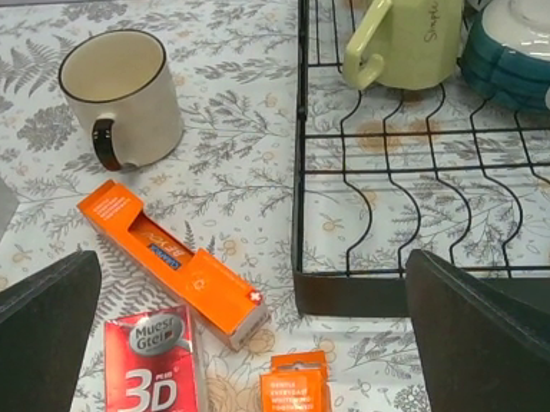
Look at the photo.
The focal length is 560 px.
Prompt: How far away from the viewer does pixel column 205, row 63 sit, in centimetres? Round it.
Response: It's about 57 centimetres away.

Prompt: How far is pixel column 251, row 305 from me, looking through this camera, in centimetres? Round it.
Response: Approximately 37 centimetres.

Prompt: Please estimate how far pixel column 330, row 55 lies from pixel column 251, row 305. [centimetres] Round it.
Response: About 29 centimetres.

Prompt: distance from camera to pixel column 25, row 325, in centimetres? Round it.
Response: Estimated at 10 centimetres.

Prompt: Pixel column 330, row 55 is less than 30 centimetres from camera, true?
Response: no

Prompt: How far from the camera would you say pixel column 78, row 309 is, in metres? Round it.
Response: About 0.13 metres from the camera.

